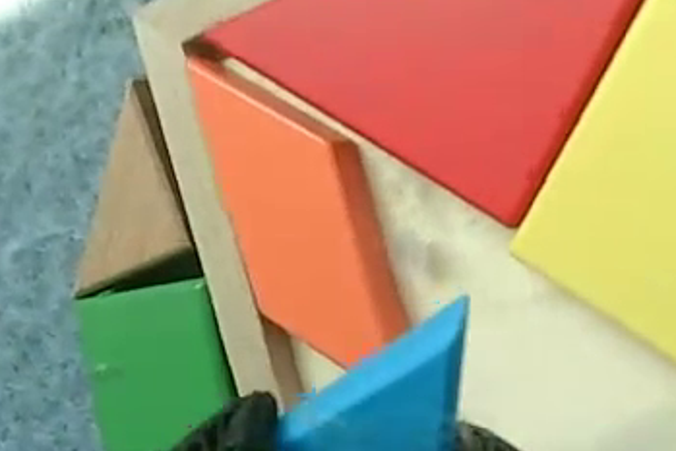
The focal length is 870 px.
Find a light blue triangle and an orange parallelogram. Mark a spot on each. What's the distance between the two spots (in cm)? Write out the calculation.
Light blue triangle: pixel (374, 450), depth ≈ 11.0 cm
Orange parallelogram: pixel (303, 223), depth ≈ 14.9 cm
Gap in the image plane ≈ 3.4 cm
Depth gap = 14.9 - 11.0 = 3.9 cm
Straight-line distance = sqrt(gap in the image plane^2 + depth gap^2) = sqrt(3.4^2 + 3.9^2) = 5.2 cm
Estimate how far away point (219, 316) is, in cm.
16.1
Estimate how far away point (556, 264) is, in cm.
13.1
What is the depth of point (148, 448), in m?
0.173
